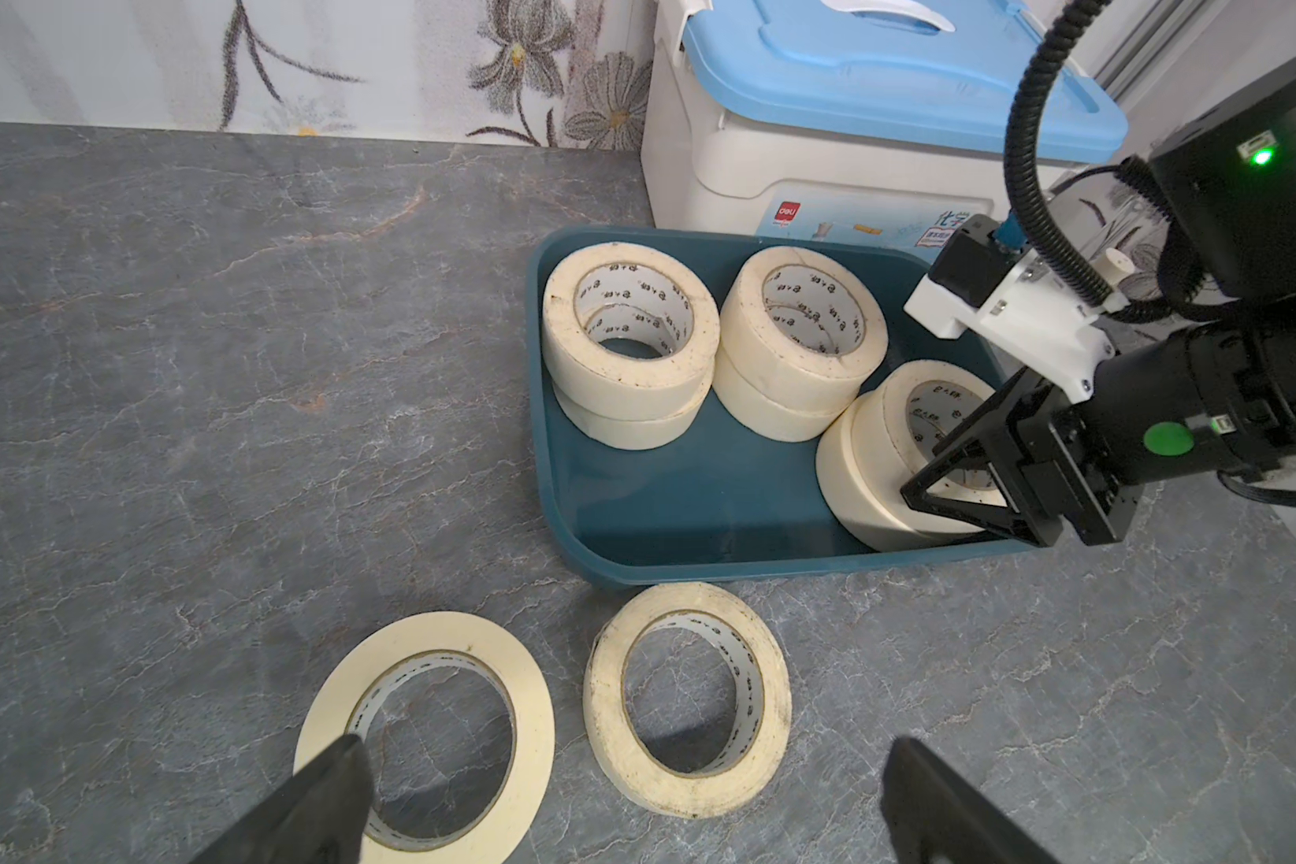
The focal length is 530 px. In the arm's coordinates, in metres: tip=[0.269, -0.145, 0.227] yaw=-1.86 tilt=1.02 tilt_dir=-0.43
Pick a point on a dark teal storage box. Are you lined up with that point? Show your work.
Dark teal storage box: at (711, 491)
Spot straight below the gripper: (536, 785)
Offset right in the picture ≈ 0.113 m
Offset up in the picture ≈ 0.174 m
Picture right, in the arm's axes = (cos(yaw), sin(yaw)) = (cos(-1.86), sin(-1.86)) = (-0.285, -0.958)
Picture up, in the arm's axes = (-sin(yaw), cos(yaw)) = (0.958, -0.285)
Move = offset right × picture right + offset up × picture up = 0.113 × (-0.285, -0.958) + 0.174 × (0.958, -0.285) = (0.134, -0.158) m
New position = tip + move = (0.269, -0.145) + (0.134, -0.158) = (0.403, -0.303) m
Length of the move = √(0.134² + (-0.158)²) = 0.207 m
Lined up (within 0.02 m)? 0.207 ≥ 0.02, so no
